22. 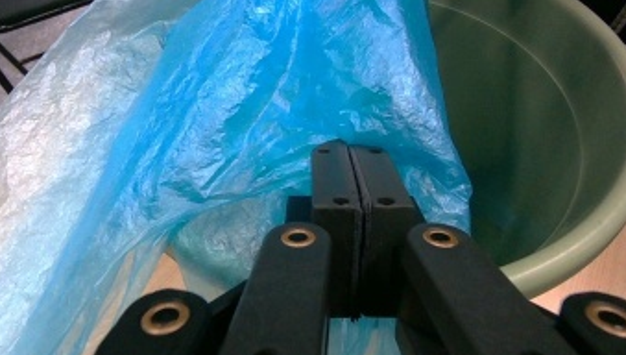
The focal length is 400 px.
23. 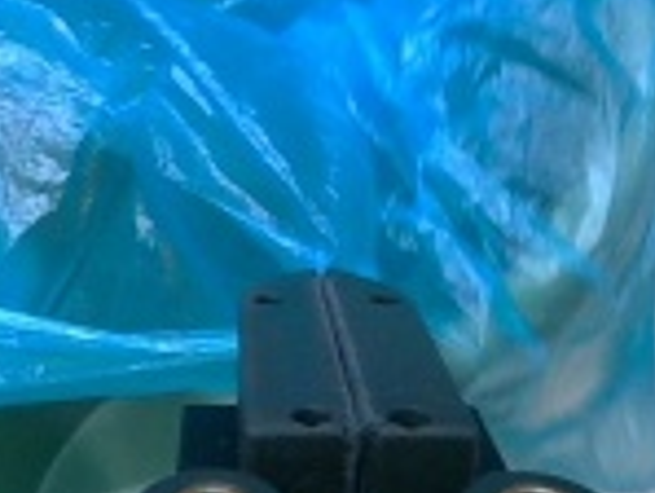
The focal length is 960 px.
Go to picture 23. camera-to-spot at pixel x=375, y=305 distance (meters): 0.108
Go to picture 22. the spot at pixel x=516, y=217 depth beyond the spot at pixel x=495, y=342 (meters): 0.170
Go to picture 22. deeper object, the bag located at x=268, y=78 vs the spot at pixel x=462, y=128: spot at pixel x=462, y=128
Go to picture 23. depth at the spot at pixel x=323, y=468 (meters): 0.079
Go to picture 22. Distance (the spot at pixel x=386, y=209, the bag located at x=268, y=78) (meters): 0.070
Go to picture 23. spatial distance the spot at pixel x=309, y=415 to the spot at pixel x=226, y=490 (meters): 0.012
